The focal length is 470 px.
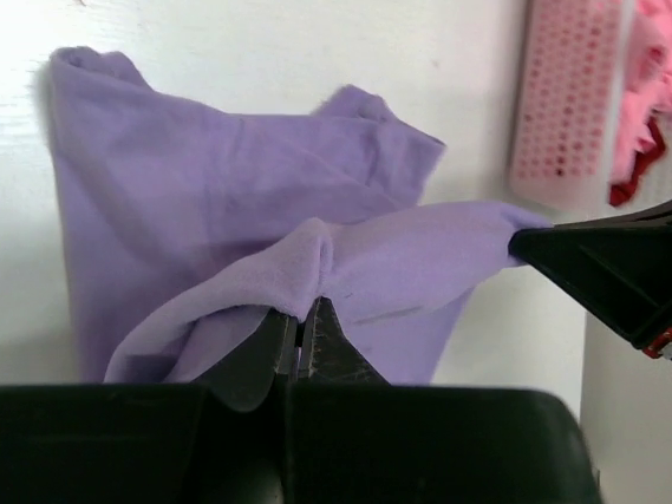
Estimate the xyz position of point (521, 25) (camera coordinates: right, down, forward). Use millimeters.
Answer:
(178, -218, 447)

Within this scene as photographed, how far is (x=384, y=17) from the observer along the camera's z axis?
13.01 inches

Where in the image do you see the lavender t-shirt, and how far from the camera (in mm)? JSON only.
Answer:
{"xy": [226, 191], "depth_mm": 267}

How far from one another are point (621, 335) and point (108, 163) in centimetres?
28.9

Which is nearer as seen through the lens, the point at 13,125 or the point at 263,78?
the point at 13,125

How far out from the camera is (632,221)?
26.8cm

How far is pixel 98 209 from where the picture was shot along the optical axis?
0.727ft

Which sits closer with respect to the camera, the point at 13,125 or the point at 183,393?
the point at 183,393

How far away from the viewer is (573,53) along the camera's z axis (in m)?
0.400

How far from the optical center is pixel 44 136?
8.00 inches

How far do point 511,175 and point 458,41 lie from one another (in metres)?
0.138

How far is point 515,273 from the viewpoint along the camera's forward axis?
49.7 centimetres

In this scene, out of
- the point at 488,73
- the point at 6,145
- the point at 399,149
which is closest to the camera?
the point at 6,145

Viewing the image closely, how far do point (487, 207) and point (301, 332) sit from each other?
189mm

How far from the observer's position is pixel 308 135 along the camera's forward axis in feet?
0.980

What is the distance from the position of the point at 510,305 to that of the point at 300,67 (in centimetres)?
34.1

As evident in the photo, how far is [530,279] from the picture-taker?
1.711ft

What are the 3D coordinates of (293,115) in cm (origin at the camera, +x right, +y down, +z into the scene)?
(-2.7, -8.5, 28.9)
